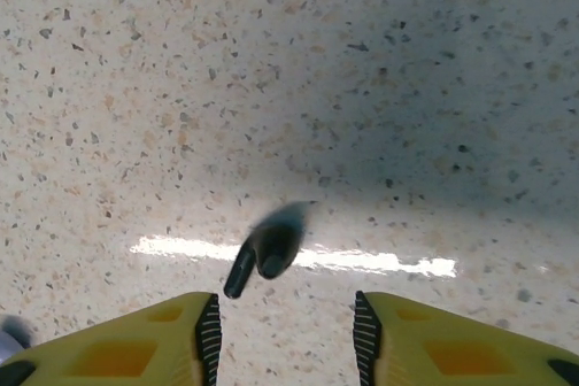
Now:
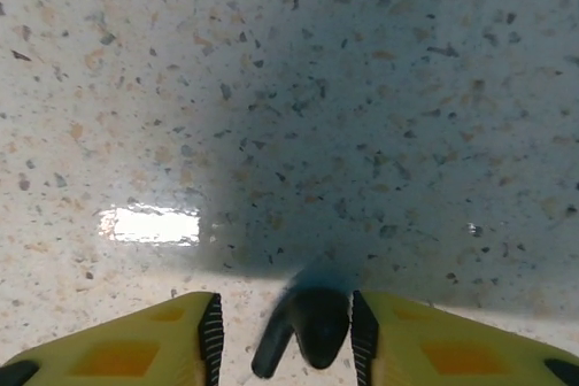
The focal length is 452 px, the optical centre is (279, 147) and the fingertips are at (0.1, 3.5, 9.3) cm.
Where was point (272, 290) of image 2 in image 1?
[241, 228]
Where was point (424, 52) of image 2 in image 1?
[345, 47]
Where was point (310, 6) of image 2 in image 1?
[269, 15]
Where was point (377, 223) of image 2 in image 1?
[316, 175]
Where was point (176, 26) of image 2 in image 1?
[181, 28]
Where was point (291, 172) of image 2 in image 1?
[255, 134]
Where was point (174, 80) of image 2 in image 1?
[177, 66]
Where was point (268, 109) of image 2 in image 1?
[240, 87]
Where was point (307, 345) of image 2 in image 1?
[259, 263]
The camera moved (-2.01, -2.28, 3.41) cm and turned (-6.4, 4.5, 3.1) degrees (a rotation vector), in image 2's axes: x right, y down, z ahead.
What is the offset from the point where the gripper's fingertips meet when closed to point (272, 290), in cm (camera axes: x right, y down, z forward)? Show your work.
Same point in image 1: (241, 228)
Lens distortion: small
Without the rotation = (241, 228) rotated by (6.4, -4.5, -3.1) degrees = (209, 180)
Disparity in y = 180 − 290 = -110 px
Pixels from centre = 180 − 147 = 33 px
Depth = (focal length × move down − pixels from centre × move ahead) / disparity = (452 × (-2.28) − 33 × 3.41) / (-110) = (-1030.56 − 112.53) / (-110) = -1143.09 / (-110) = 10.4 cm
Right of the camera = (x − centre x) × depth / focal length = (272 − 279) × 10.4 / 452 = -0.2 cm
Down from the camera = (y − centre y) × depth / focal length = (290 − 147) × 10.4 / 452 = 3.3 cm
Offset = (right, down, depth) − fingertips = (-0.2, 3.3, 10.4) − (0.1, 3.5, 9.3) = (-0.3, -0.2, 1.1) cm
Is that point where the fingertips would close? maybe
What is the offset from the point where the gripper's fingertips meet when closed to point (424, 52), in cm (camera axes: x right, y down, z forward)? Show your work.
Same point in image 1: (345, 47)
Lens distortion: small
Without the rotation = (345, 47) rotated by (6.4, -4.5, -3.1) degrees = (304, -9)
Disparity in x = 304 − 424 = -120 px
Pixels from centre = 304 − 279 = 25 px
Depth = (focal length × move right − pixels from centre × move ahead) / disparity = (452 × (-2.01) − 25 × 3.41) / (-120) = (-908.52 − 85.25) / (-120) = -993.77 / (-120) = 8.3 cm
Right of the camera = (x − centre x) × depth / focal length = (424 − 279) × 8.3 / 452 = 2.7 cm
Down from the camera = (y − centre y) × depth / focal length = (52 − 147) × 8.3 / 452 = -1.7 cm
Offset = (right, down, depth) − fingertips = (2.7, -1.7, 8.3) − (0.1, 3.5, 9.3) = (2.6, -5.2, -1.0) cm
Is that point where the fingertips would close? no
